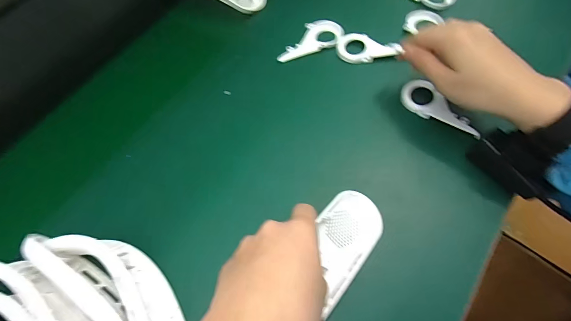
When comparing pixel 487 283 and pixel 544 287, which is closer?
pixel 544 287

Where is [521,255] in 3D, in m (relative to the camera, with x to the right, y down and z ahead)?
(0.365, 0.147, 0.466)

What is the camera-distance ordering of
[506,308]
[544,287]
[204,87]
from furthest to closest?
[506,308], [544,287], [204,87]

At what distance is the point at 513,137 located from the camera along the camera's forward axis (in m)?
0.28

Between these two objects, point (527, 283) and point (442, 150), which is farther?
point (527, 283)

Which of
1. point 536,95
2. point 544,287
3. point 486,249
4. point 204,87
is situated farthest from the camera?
point 544,287

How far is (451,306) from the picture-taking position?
0.27 meters

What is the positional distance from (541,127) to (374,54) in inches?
7.74

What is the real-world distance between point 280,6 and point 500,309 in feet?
2.00

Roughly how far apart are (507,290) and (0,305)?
0.66 m

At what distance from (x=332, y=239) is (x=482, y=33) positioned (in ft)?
0.76

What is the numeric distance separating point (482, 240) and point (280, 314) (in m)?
0.23

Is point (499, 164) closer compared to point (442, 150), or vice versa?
point (499, 164)

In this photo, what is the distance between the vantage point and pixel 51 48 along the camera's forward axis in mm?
1275

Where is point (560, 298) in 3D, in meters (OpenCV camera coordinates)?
(0.396, 0.199, 0.435)

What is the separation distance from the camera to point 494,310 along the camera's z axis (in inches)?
20.29

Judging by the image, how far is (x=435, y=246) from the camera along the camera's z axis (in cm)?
30.6

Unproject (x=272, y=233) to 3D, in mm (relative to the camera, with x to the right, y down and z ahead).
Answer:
(-9, 50, 205)

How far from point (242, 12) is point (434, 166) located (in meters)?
0.34

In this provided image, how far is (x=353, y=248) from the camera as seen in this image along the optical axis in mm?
281

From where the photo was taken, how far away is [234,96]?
38.8 cm

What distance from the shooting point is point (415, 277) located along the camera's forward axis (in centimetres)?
29.6

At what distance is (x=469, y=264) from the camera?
0.921 feet
